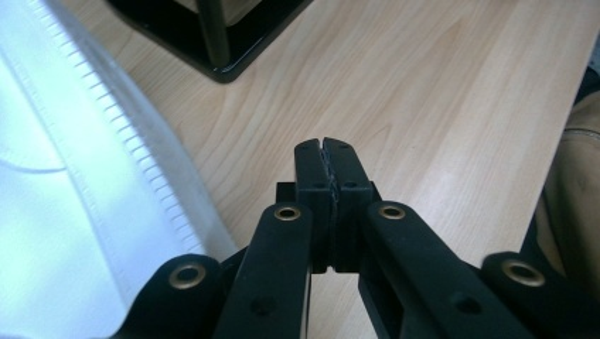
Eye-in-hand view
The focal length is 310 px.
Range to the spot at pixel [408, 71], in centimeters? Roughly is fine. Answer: 27cm.
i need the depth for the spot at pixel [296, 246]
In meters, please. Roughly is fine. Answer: 0.07m.
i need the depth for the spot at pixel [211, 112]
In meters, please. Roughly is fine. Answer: 0.24m.
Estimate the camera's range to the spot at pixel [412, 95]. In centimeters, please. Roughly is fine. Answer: 26cm.
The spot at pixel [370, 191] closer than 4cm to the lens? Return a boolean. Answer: False
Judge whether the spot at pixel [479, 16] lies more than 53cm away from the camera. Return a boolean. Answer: False
